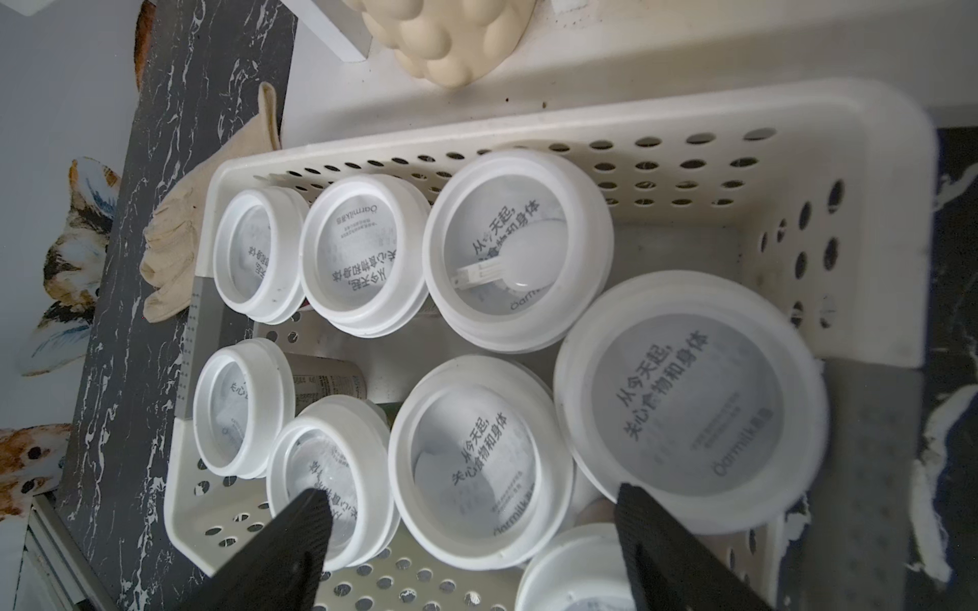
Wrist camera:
- 7 centimetres forward along the gripper axis — would that still leave it short of the lid at (482, 455)? (Y/N)
- N.
- Determine the left-right offset of the lid at (482, 455) from the fingertips. (Unit: cm)
- Right 0.2 centimetres.
